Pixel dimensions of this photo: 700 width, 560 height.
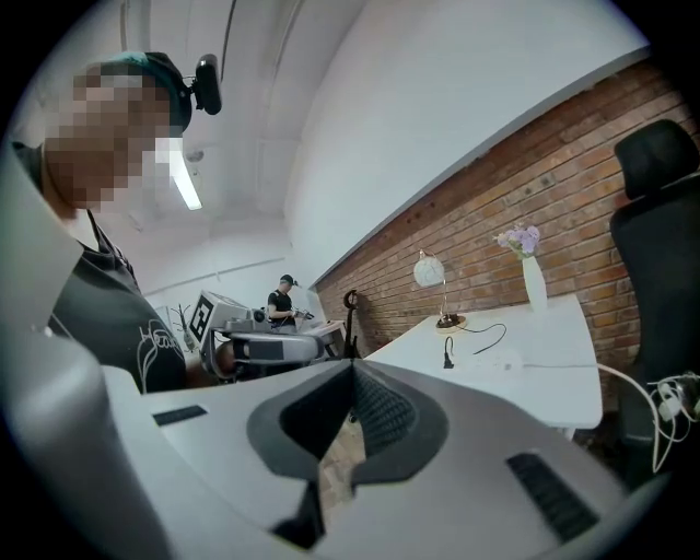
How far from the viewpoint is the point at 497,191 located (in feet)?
1.77

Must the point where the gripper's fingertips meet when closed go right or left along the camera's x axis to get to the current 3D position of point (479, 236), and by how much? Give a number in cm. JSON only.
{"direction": "right", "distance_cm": 62.2}

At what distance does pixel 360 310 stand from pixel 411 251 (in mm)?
978

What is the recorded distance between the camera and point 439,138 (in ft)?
1.82

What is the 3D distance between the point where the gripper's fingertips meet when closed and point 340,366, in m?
0.009

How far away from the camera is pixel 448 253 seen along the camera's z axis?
83.0 centimetres

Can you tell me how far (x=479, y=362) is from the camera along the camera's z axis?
1.237 ft

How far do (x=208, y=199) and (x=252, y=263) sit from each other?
4.412ft

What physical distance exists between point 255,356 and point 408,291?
1.13 metres

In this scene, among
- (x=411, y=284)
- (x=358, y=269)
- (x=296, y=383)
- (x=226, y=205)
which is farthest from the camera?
(x=226, y=205)

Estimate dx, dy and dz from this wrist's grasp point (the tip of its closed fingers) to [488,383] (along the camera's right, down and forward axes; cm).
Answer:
(32.8, 19.4, 17.7)

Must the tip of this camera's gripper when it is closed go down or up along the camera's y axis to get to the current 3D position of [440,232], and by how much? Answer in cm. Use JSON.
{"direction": "up", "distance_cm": 31.5}

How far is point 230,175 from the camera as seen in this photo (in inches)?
72.89

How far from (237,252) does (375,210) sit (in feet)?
9.04

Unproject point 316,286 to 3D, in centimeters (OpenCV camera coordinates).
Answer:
(-63.7, 12.6, 290.7)

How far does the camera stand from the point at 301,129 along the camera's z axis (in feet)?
5.25

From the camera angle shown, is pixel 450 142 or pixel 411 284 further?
pixel 411 284

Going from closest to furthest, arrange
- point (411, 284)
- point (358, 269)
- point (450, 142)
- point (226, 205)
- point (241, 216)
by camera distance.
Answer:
1. point (450, 142)
2. point (411, 284)
3. point (358, 269)
4. point (226, 205)
5. point (241, 216)

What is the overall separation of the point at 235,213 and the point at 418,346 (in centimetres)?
363.5

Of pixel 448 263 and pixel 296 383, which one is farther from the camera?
pixel 448 263

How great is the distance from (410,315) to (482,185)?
37.16 inches

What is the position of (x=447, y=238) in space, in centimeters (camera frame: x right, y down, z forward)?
(52.3, -21.9, 81.6)

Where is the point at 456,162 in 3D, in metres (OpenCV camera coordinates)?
(0.445, -0.498, 0.546)

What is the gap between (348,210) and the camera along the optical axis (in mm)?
1281

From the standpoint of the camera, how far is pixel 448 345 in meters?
0.57

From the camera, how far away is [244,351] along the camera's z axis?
0.16 meters

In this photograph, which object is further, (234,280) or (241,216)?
(241,216)
